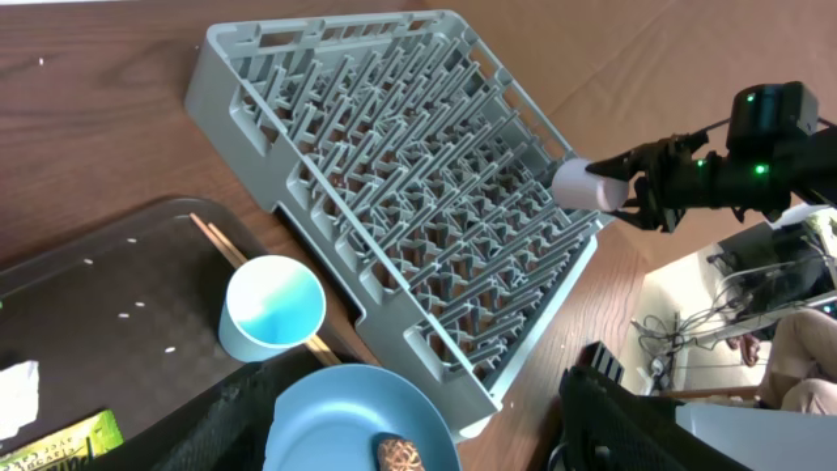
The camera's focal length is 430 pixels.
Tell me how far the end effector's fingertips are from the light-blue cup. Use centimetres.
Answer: Close to 31.9 cm.
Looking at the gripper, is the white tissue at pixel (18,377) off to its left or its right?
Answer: left
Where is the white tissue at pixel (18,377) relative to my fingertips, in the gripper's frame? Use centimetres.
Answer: It's 25.7 cm to the left, 12.7 cm down and 13.1 cm forward in the gripper's frame.
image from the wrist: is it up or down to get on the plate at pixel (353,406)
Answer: Down in the wrist-cam view.
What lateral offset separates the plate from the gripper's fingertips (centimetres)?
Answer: Just about 6.4 cm to the left.
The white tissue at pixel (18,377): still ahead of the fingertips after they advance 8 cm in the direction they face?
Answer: yes
